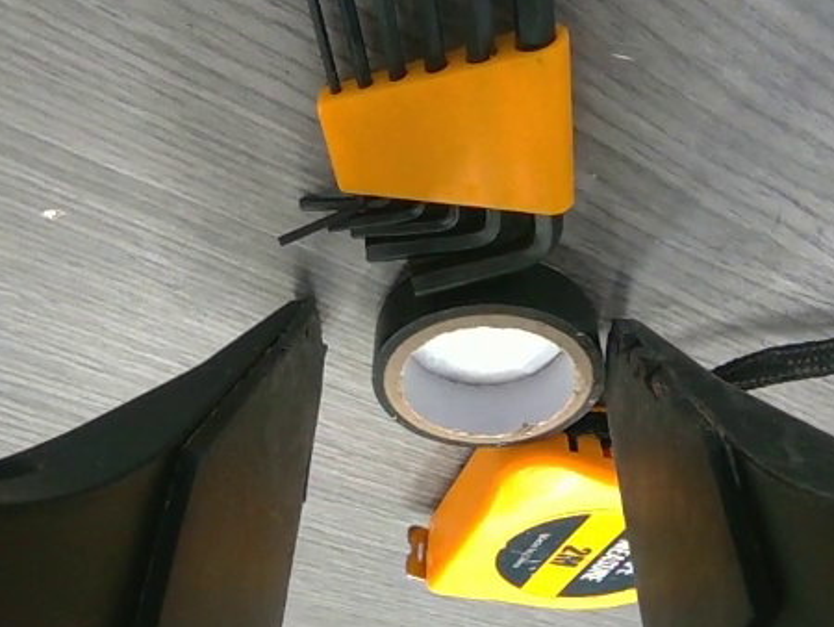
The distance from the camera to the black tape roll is 6.1 in.
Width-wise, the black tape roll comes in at 1.6 in.
